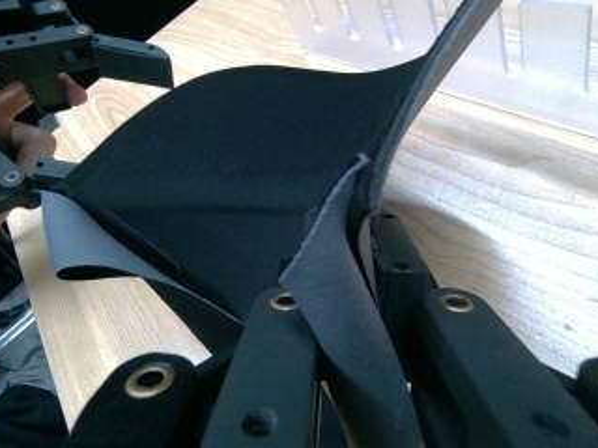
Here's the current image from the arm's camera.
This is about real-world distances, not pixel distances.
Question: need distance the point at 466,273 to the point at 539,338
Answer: 3.9 cm

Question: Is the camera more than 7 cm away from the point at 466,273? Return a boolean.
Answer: true

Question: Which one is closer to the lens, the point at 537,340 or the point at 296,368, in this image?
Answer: the point at 296,368

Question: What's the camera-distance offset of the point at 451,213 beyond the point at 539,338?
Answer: 4.7 cm

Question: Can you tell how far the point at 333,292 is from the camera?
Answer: 6.6 cm

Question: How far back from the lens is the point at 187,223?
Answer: 21.6 cm

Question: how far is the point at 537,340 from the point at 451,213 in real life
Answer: 7.1 cm

